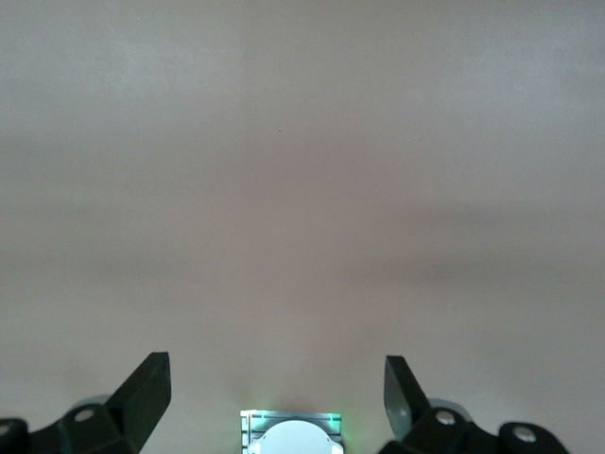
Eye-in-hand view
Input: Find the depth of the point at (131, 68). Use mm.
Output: Looks like 534 mm.
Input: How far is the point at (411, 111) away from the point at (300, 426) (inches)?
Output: 23.3 in
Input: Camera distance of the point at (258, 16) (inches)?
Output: Approximately 20.2 in.
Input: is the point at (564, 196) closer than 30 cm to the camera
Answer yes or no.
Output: no
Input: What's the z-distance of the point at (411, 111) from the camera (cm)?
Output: That's 54.5 cm.
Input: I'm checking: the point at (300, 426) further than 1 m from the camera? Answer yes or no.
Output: no
